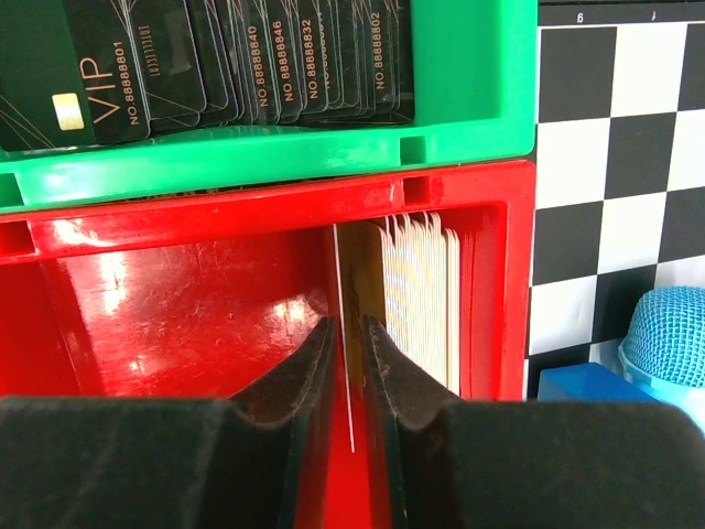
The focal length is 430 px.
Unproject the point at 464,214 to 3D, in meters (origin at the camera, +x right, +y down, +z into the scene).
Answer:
(0.035, -0.017, 0.135)

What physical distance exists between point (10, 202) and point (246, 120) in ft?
0.257

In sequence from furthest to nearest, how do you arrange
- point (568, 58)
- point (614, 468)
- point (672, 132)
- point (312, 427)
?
point (672, 132), point (568, 58), point (312, 427), point (614, 468)

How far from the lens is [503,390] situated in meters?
0.139

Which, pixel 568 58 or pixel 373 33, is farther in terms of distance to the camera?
pixel 568 58

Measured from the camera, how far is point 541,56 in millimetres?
169

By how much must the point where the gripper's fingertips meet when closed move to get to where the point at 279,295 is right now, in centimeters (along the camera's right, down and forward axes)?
(-3.0, -0.8, 3.6)

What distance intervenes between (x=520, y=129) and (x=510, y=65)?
16 millimetres

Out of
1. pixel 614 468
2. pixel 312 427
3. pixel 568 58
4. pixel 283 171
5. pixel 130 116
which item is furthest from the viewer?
pixel 568 58

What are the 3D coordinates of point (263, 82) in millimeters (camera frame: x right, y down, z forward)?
(-30, -63, 146)

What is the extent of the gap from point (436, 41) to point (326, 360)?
0.106 meters

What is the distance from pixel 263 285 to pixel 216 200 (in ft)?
0.290

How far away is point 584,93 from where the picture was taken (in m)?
0.179

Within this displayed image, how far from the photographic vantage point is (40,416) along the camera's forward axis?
0.032m

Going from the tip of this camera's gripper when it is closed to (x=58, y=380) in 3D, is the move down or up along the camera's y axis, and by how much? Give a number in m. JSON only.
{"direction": "down", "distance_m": 0.022}

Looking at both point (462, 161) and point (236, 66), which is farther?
point (236, 66)

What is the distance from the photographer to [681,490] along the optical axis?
29mm

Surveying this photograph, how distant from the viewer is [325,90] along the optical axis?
15.1 cm

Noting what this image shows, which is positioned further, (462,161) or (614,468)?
(462,161)

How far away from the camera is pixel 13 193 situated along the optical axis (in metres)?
0.087

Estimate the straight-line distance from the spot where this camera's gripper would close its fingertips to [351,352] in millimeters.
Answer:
30

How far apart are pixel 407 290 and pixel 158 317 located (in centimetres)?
10.3

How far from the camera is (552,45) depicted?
6.68 inches

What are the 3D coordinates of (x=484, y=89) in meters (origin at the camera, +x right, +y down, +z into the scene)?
(0.036, -0.049, 0.117)

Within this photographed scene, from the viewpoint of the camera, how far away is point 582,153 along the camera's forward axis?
186 millimetres

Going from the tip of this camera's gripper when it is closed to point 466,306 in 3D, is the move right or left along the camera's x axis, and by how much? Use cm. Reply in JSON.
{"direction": "right", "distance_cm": 4.0}
